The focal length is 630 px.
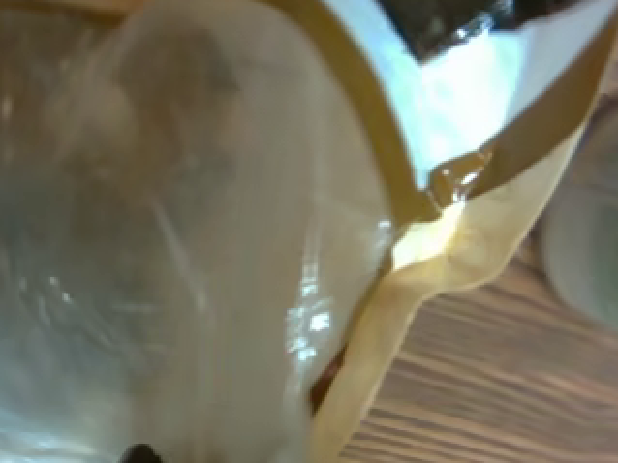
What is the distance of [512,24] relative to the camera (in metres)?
0.162

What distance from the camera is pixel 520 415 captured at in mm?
204

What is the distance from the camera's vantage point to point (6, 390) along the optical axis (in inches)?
5.48

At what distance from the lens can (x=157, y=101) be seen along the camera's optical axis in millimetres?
129

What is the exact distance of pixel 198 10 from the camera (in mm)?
130

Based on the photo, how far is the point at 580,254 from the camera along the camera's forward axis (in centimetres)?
16.9

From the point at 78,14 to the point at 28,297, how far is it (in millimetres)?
62

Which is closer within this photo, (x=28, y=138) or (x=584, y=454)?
(x=28, y=138)

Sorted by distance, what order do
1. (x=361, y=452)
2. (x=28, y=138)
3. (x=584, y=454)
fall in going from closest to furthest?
(x=28, y=138)
(x=361, y=452)
(x=584, y=454)

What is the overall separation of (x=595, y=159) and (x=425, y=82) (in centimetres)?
4.8

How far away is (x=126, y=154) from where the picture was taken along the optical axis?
13.0cm

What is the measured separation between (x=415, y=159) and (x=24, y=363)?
107mm

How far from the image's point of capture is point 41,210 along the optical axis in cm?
13.1

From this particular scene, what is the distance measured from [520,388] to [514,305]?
0.030 m

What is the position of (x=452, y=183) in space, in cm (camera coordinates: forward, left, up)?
(17.0, -3.7, 1.2)

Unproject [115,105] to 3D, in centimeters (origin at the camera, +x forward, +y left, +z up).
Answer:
(12.9, 4.1, 2.6)

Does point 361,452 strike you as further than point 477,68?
Yes

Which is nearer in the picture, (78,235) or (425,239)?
(78,235)

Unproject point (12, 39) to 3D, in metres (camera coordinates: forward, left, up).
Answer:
(0.124, 0.061, 0.040)

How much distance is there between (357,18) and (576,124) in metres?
0.069

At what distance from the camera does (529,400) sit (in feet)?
0.665

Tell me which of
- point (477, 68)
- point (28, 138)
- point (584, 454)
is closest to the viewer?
point (28, 138)

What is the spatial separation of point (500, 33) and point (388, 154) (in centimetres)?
4.0
